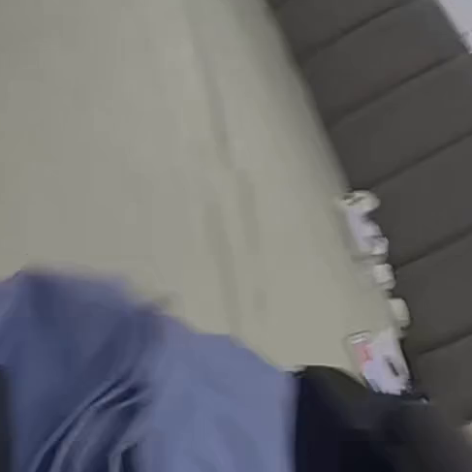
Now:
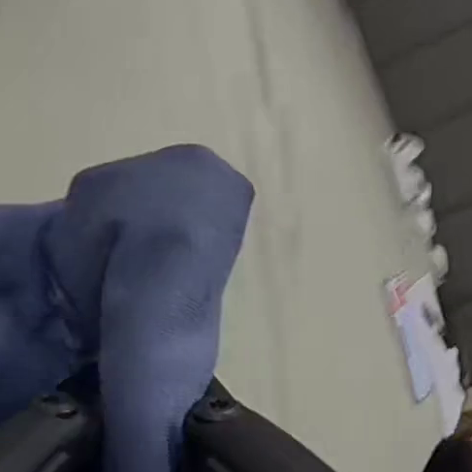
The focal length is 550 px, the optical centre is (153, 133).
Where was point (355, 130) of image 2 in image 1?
[310, 188]
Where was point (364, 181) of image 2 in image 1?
[322, 238]
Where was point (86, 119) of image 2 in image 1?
[52, 185]
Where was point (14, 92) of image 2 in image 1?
out of view
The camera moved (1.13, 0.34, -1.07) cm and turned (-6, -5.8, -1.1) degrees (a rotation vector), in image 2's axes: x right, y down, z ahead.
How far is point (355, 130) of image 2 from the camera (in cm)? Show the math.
In image 1: (310, 188)
Lens distortion: too large to triangulate
Depth by eye ≈ 72.5 cm
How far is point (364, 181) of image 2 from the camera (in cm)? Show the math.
In image 1: (322, 238)
Lens distortion: too large to triangulate
Depth by eye ≈ 65.3 cm
